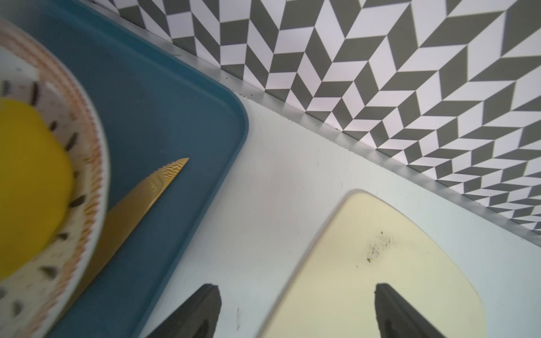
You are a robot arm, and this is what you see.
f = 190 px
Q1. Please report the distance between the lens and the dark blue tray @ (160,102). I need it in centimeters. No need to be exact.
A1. 18

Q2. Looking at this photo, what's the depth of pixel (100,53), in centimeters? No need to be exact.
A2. 17

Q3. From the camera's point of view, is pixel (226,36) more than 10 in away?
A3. No.

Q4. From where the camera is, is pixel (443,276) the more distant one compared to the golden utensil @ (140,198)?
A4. Yes.

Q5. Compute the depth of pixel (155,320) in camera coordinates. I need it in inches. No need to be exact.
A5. 5

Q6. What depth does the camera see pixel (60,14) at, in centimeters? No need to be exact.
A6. 17

